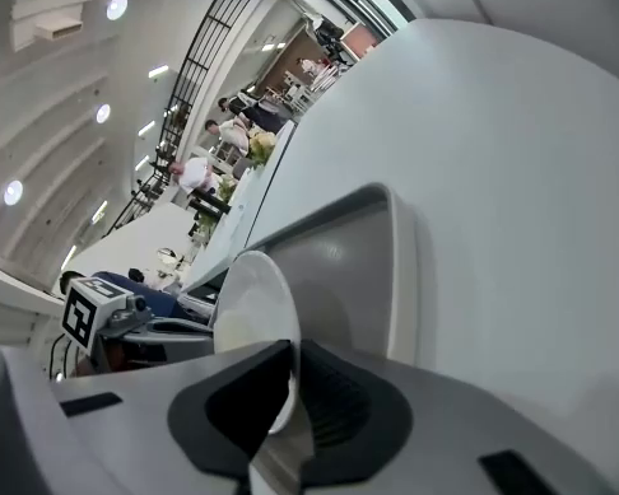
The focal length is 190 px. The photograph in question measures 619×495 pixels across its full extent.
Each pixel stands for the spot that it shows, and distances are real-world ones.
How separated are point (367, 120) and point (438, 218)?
26.3 cm

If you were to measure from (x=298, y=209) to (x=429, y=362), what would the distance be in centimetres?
29.9

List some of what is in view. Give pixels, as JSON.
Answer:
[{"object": "bowl", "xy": [256, 302]}]

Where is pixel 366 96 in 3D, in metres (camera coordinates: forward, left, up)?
(0.364, -0.134, 0.342)

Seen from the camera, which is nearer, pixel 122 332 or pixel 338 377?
pixel 338 377

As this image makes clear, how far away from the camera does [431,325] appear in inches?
4.48

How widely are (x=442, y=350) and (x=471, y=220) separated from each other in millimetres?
94

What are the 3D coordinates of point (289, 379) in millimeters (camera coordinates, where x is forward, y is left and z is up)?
(97, 10, -76)

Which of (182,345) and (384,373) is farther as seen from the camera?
(182,345)

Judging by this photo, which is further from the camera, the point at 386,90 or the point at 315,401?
the point at 386,90

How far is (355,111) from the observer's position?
365 mm

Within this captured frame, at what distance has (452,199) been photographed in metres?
0.140

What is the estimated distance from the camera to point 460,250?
4.77 inches

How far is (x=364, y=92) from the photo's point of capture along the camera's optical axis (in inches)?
14.92

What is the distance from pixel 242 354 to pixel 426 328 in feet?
0.375

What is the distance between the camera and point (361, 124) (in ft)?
1.053

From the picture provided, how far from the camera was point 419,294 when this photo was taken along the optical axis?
12.8cm

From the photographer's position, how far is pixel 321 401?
0.080 meters
